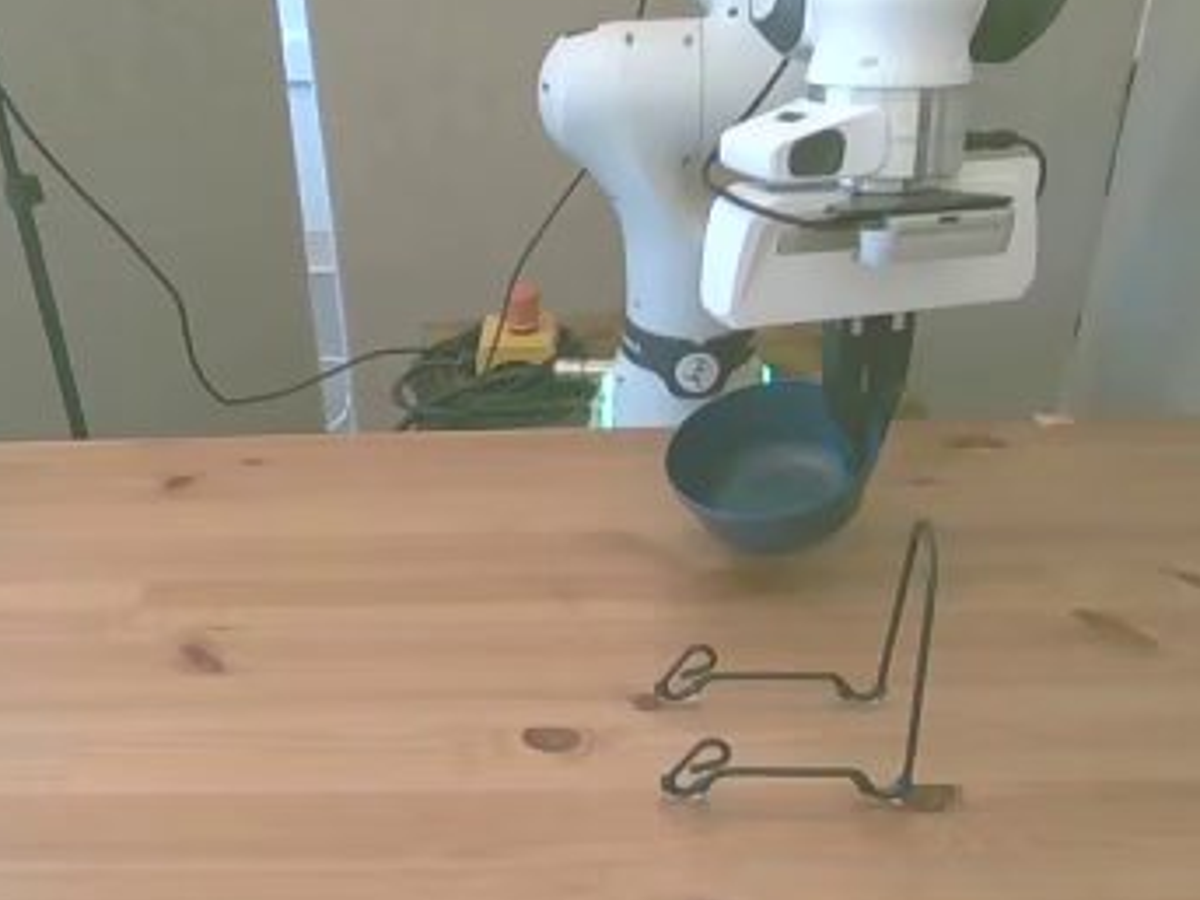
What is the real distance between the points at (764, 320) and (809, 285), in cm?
3.1
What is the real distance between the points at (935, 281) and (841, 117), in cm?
11.5
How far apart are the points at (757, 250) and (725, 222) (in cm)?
2.4
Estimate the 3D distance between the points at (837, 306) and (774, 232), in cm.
6.0
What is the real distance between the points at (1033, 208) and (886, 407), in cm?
13.5
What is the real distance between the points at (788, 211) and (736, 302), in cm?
5.4
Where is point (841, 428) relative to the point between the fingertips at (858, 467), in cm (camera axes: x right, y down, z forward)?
-1.3, -2.2, -1.0
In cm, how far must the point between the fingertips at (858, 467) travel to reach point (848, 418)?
3.8
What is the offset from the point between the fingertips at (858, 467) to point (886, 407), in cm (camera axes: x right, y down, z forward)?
1.0, -3.4, -2.4
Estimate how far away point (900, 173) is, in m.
0.713
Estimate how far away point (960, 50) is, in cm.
69.9
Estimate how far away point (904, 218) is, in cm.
75.3
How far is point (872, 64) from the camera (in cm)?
69.9
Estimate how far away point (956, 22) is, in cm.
69.0
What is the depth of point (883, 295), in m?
0.764
